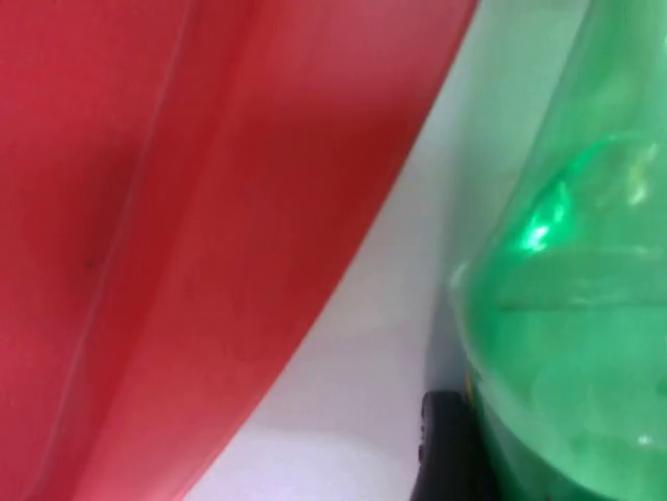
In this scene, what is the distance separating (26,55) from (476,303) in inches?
3.39

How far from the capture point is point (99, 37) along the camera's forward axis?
0.104 metres

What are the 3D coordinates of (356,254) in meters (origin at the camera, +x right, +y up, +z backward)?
(0.003, 0.001, -0.114)

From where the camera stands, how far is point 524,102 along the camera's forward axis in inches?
4.21

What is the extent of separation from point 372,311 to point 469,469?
0.037 meters

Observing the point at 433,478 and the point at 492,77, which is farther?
the point at 492,77

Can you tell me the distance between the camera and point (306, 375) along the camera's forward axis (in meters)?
0.119

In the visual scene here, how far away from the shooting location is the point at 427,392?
0.118m

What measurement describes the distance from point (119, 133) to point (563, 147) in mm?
75

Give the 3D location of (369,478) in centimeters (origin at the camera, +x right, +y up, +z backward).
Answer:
(0.6, -4.2, -12.5)

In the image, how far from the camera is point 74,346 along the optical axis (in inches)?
4.67

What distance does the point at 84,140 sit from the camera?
0.357ft

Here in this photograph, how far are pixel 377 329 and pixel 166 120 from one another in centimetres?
5.2

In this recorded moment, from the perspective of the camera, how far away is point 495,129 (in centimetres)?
10.8

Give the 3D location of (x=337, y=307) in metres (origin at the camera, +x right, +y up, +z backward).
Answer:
(0.000, -0.008, -0.116)

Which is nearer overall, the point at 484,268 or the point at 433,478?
the point at 433,478

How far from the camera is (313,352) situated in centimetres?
11.8

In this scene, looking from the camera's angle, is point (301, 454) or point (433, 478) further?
point (301, 454)

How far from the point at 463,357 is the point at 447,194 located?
0.031 m

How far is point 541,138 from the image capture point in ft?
0.356
